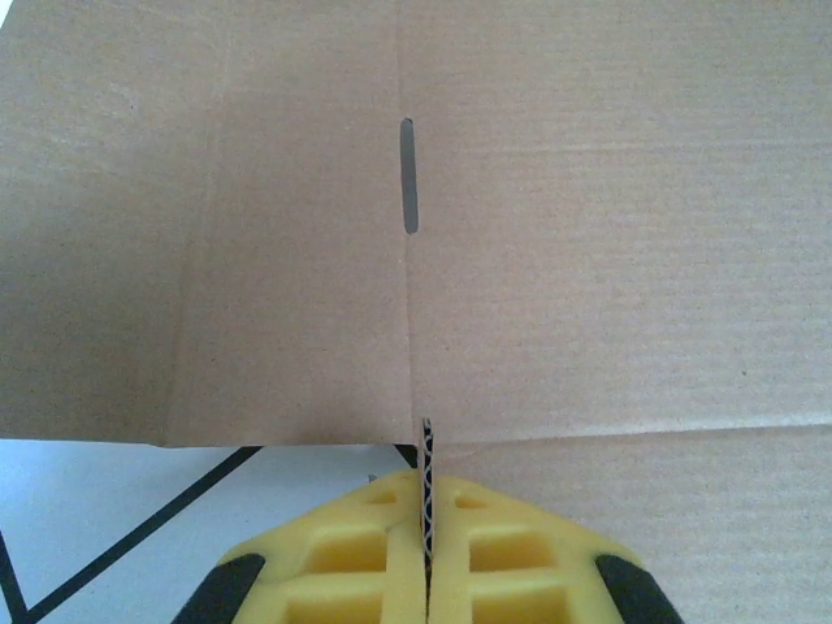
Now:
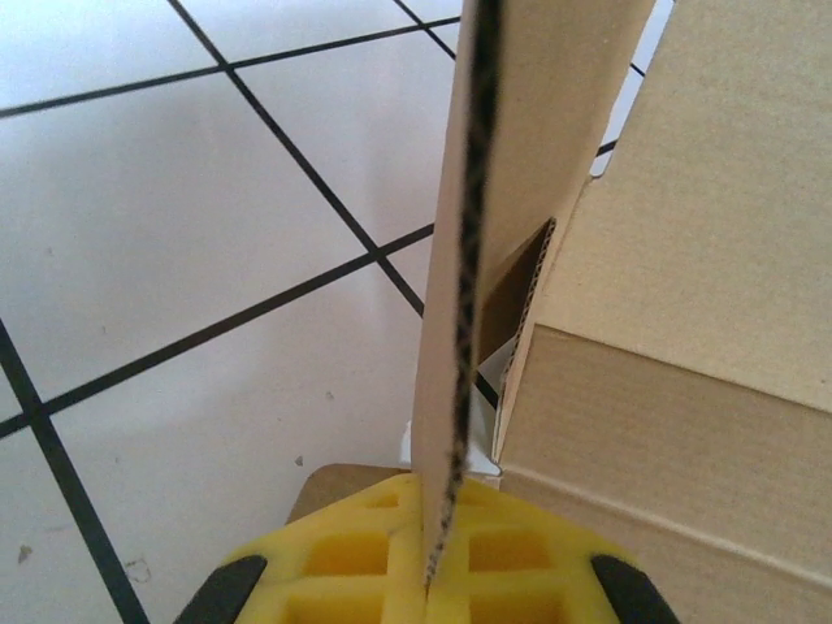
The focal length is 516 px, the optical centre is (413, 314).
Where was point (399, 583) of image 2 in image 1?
on the gripper
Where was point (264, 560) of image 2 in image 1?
on the gripper
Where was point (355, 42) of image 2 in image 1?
out of view
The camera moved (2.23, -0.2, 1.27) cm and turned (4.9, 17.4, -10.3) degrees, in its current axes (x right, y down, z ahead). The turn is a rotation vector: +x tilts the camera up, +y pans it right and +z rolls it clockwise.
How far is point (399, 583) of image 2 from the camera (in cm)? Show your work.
Same point in image 1: it moves with the camera, so can't triangulate
Depth ≈ 5.8 cm
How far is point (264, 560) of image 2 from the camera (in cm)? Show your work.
Same point in image 1: it moves with the camera, so can't triangulate
Depth ≈ 6.3 cm
